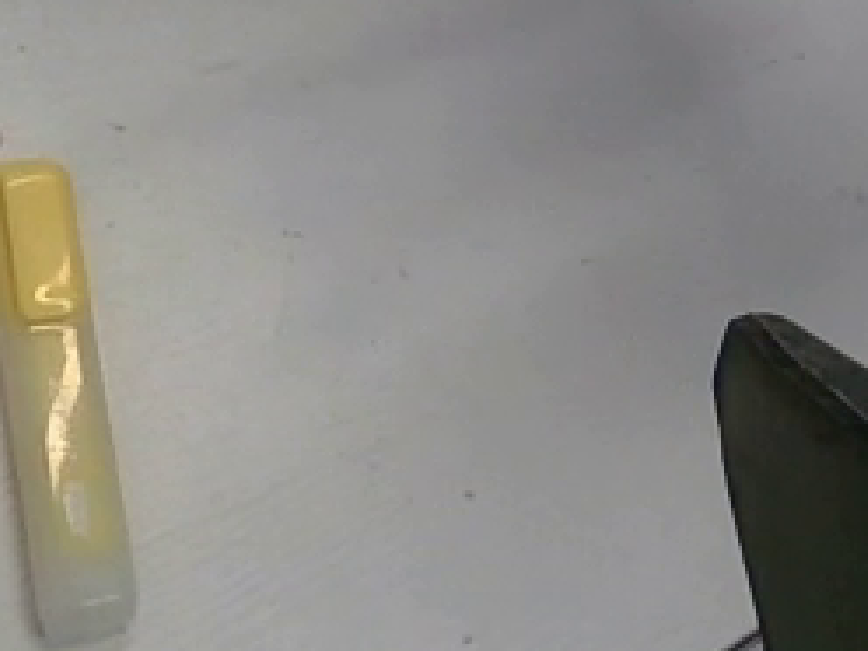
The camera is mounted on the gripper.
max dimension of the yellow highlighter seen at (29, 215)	118 millimetres
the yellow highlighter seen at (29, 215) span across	23 millimetres
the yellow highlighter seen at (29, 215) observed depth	344 millimetres
